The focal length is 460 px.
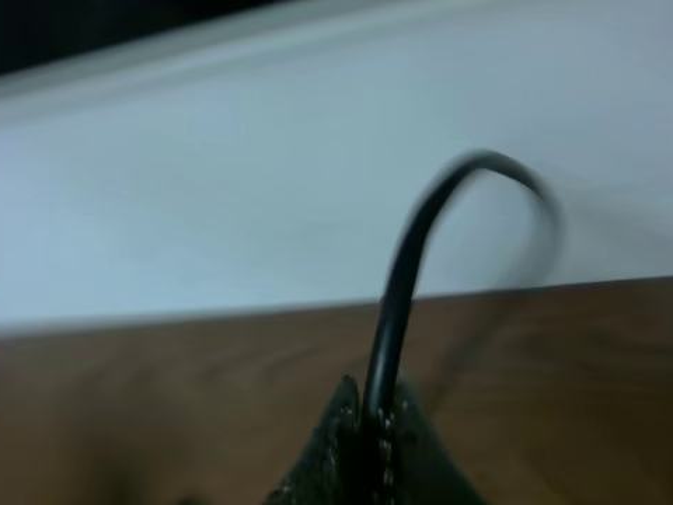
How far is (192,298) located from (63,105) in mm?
293

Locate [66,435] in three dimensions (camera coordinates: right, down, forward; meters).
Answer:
(-0.365, 0.248, 0.631)

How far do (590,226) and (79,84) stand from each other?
0.539m

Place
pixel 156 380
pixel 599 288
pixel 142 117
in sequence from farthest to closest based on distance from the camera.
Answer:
pixel 156 380 > pixel 599 288 > pixel 142 117

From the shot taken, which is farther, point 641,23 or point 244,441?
point 244,441

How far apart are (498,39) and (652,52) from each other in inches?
4.97

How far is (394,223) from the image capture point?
51.0 cm

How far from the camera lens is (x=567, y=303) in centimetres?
54.7

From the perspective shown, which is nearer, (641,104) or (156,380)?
(641,104)

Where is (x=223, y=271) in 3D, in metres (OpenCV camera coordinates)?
(-0.144, 0.024, 0.596)

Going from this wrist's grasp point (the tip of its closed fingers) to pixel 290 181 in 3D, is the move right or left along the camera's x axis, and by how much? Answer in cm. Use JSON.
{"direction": "left", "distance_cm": 5.1}

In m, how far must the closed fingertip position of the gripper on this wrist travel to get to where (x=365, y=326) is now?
0.520

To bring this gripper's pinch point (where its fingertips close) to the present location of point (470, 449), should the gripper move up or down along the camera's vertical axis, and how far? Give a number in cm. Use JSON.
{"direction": "down", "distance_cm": 17.3}

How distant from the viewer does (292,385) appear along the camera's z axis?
1.910 ft

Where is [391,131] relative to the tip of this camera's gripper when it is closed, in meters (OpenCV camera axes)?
(0.048, -0.149, 0.331)

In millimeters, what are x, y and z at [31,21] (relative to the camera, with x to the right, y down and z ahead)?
(-265, -201, 406)

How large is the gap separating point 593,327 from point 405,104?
0.344 m

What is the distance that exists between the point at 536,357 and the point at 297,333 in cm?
30.8

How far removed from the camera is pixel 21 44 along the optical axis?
0.423 m

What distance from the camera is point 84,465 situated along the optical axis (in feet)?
1.940

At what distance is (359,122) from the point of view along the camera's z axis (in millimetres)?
423

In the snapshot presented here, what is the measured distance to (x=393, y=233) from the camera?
521 millimetres

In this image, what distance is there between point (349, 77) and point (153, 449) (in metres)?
0.499

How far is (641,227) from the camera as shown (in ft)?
1.590

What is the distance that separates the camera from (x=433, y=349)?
0.557m

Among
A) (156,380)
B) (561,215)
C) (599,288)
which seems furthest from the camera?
(156,380)

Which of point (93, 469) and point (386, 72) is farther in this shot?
point (93, 469)
